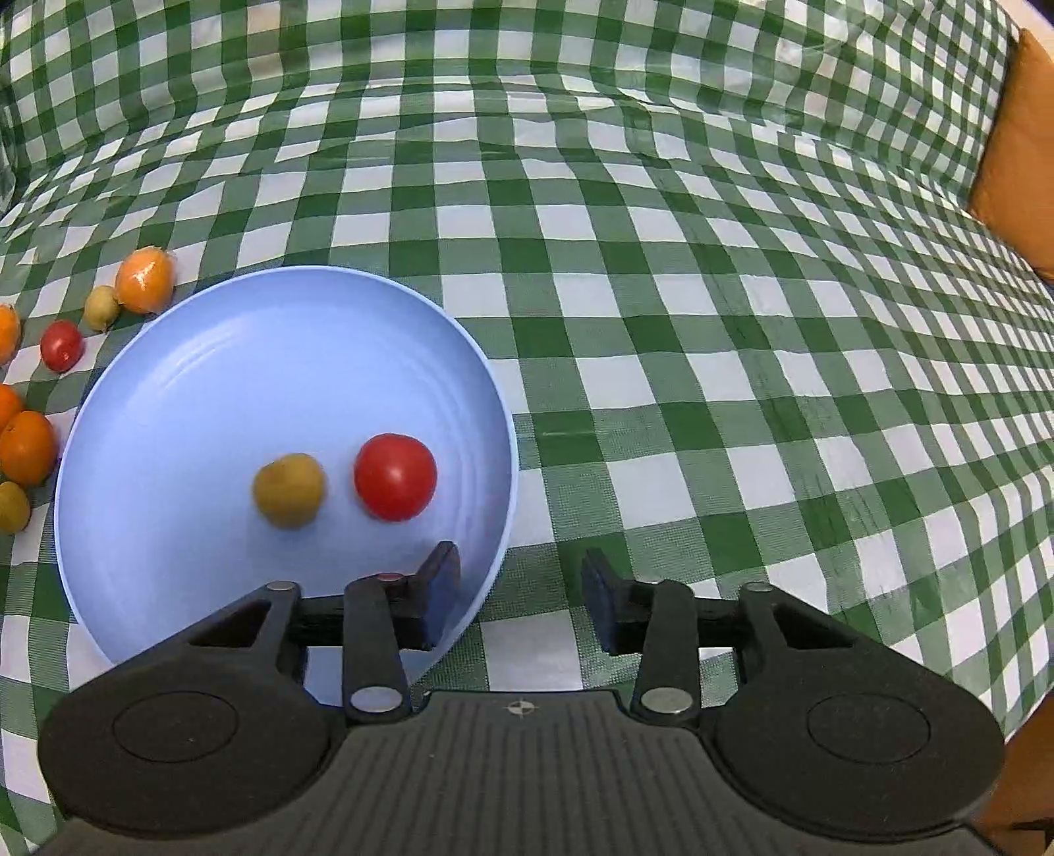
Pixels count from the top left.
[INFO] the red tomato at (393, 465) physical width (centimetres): 3.0
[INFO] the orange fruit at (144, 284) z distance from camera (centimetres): 20.8
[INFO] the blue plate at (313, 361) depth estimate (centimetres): 19.4
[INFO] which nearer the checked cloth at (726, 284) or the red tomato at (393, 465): red tomato
